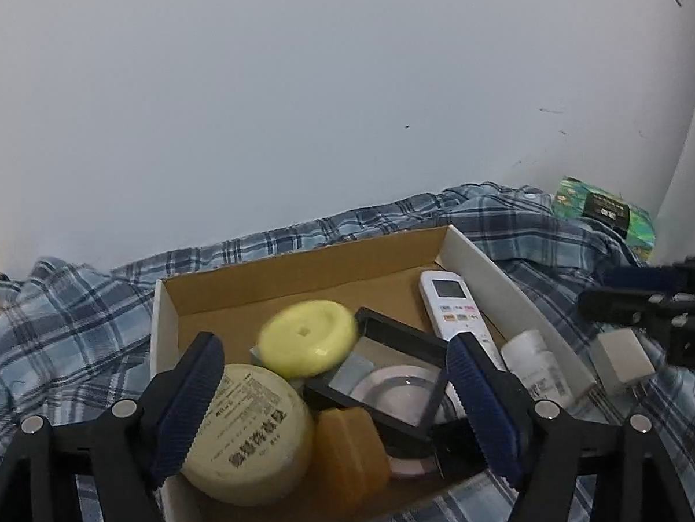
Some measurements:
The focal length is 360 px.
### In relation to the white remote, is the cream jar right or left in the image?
left

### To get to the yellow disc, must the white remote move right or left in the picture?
left

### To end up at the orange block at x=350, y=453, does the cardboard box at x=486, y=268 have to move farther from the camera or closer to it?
closer

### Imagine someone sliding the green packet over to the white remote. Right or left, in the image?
left

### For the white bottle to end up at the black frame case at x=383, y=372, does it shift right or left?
left

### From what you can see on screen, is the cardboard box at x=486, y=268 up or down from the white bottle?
up

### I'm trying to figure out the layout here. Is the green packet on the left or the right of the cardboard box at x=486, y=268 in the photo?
right

